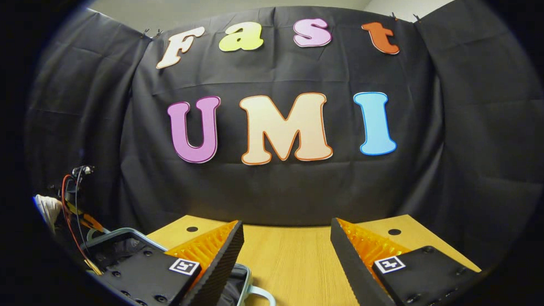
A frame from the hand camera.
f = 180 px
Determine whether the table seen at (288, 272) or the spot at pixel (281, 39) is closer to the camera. The table seen at (288, 272) is nearer.
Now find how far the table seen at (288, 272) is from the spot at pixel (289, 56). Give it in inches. roughly 38.0in
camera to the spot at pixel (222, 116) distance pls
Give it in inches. Estimated at 28.6in.
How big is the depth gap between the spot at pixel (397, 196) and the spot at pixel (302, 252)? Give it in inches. Roughly 5.2in farther from the camera.
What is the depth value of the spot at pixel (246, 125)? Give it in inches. 28.3in or so.
